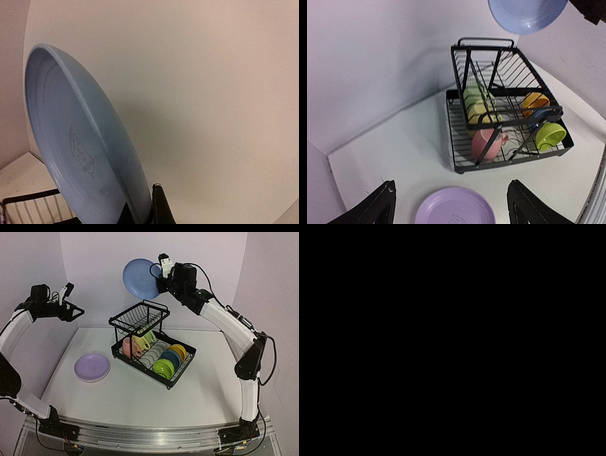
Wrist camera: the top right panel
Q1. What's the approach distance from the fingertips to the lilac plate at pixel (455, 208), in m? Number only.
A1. 0.151

